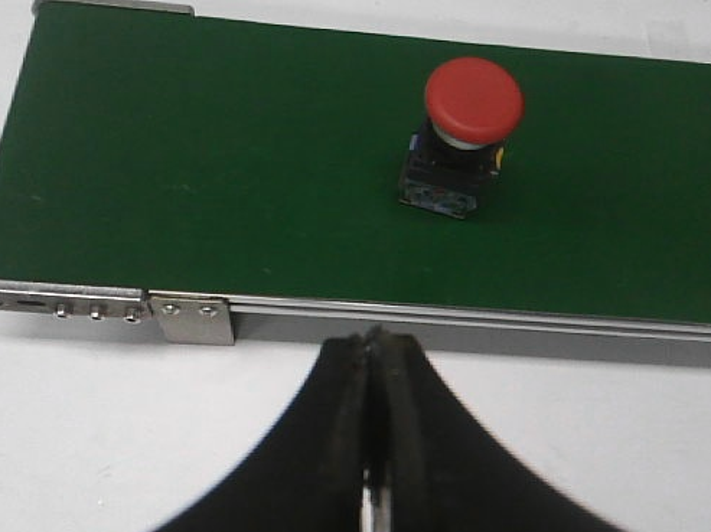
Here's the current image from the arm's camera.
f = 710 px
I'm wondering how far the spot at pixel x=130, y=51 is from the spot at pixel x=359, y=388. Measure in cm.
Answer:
Straight line: 29.3 centimeters.
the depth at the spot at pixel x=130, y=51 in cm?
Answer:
Estimated at 34.6 centimeters.
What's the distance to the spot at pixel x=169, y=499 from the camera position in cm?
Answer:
The depth is 33.7 centimeters.
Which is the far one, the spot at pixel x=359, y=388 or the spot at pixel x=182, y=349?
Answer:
The spot at pixel x=182, y=349, I'd say.
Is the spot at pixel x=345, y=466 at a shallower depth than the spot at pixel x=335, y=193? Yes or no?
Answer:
yes
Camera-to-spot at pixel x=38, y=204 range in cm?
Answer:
31.2 centimeters from the camera.
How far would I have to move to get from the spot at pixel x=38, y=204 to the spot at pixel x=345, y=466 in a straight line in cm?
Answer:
Close to 27.1 centimeters.
